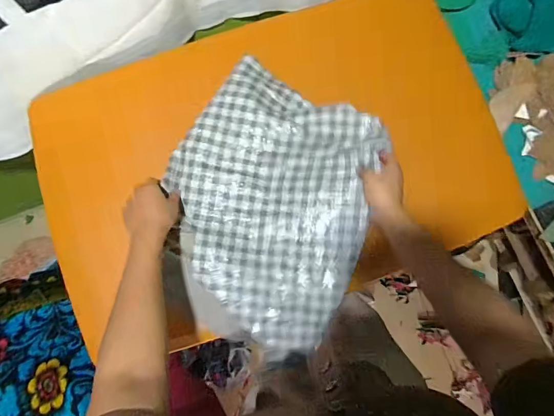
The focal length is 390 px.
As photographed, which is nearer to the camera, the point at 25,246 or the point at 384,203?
the point at 384,203

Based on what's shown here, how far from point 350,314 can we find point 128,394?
0.914 m

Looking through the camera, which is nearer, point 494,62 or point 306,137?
point 306,137

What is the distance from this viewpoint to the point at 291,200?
62.3 cm

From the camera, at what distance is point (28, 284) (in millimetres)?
885

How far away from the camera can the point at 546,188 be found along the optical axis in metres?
0.742

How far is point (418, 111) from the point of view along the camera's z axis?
2.817 ft

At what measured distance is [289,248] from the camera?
61.2cm

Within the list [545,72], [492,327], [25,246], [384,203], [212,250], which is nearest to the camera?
[492,327]

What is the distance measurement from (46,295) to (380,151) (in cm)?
73.2

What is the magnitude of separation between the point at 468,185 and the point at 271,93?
47.3cm

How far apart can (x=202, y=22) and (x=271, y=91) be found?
22.7 cm

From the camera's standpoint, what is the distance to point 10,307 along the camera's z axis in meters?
0.805

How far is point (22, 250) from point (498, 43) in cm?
142.1

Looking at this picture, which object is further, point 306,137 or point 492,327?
point 306,137

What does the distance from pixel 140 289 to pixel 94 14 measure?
1.501ft

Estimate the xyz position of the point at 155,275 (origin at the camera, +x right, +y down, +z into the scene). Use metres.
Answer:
(-0.146, 0.082, 0.468)

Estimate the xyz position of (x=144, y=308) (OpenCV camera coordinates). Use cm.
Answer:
(-14.7, 11.1, 43.1)

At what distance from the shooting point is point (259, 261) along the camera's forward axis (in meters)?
0.602

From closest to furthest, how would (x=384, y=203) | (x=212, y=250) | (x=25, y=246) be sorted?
(x=384, y=203), (x=212, y=250), (x=25, y=246)

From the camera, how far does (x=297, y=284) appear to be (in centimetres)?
59.9

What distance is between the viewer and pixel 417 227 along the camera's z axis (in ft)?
1.614

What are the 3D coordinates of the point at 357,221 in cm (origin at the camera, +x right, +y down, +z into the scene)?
(12.3, 2.0, 59.5)
